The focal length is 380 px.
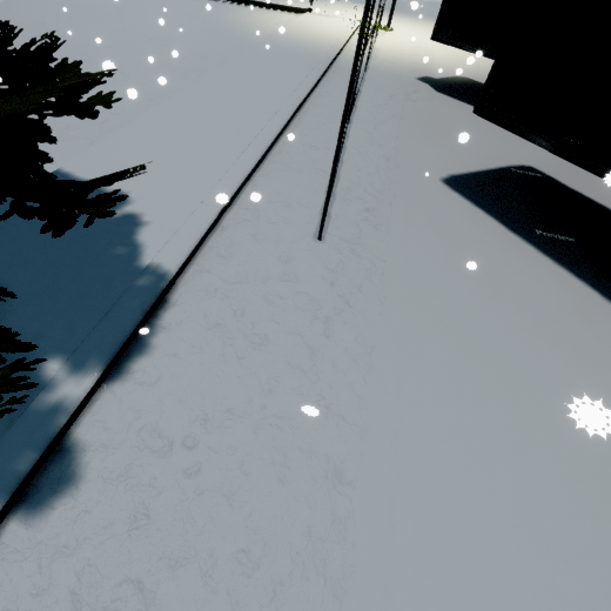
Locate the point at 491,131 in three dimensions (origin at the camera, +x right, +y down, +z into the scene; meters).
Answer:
(4.92, -4.67, 10.33)

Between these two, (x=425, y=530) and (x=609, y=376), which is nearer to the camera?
(x=425, y=530)

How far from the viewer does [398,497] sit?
3.36 m

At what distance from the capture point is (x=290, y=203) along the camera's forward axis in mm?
6222

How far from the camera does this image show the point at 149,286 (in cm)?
420

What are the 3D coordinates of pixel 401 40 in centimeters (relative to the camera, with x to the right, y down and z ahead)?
(428, -1206, 1718)

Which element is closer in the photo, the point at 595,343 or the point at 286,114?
the point at 595,343

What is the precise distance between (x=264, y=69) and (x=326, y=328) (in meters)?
9.91

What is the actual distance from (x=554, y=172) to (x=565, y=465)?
7.47 metres

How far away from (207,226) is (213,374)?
2.35 meters

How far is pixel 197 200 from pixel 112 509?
4.27 m

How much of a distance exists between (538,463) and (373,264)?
295cm

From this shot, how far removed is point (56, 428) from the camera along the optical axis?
299 cm

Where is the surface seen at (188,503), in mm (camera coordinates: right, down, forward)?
(-927, 1551, 2926)

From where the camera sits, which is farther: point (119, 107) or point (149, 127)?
point (119, 107)

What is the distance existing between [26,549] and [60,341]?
1763 millimetres

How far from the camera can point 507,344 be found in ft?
15.8

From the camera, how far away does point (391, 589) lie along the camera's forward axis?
289cm

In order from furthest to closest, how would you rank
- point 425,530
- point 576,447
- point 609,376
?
1. point 609,376
2. point 576,447
3. point 425,530

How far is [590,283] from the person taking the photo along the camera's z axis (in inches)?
236

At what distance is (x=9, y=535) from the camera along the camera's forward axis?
2.59 meters

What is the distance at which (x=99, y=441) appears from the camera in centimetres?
313

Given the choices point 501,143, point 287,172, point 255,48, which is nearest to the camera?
point 287,172
